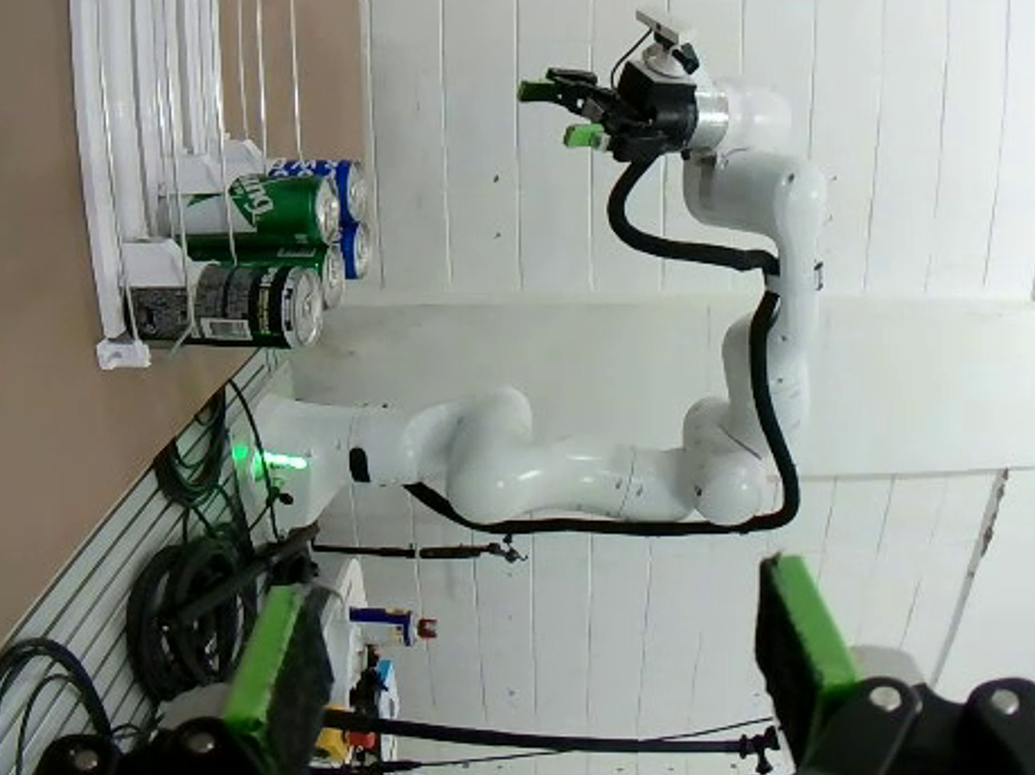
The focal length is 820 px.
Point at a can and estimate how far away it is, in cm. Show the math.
Pixel: (262, 208)
Endpoints: (259, 243), (261, 177)
Span in pixels = sqrt((261 - 259)^2 + (243 - 177)^2) = 66 px
Real span: about 4.8 cm
Distance = focal length * real span / span in pixels = 820 * 4.8 / 66 = 59.6 cm
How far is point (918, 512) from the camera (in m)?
2.490
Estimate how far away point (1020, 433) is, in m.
2.360
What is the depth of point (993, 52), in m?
2.001
